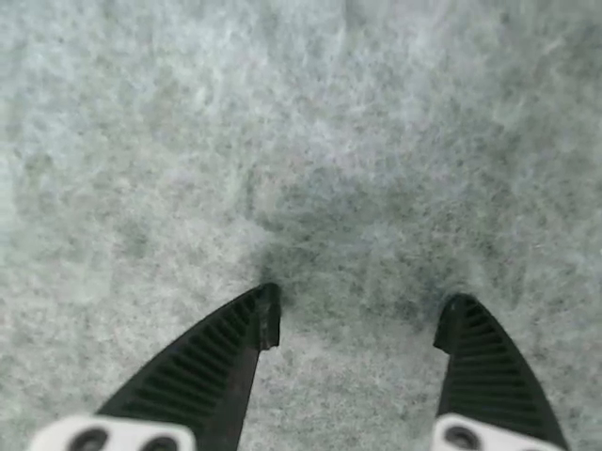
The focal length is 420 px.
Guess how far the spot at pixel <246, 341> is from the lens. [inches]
4 in or so.
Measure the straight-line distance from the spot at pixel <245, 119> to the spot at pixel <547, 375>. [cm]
Around 12 cm, point to point.
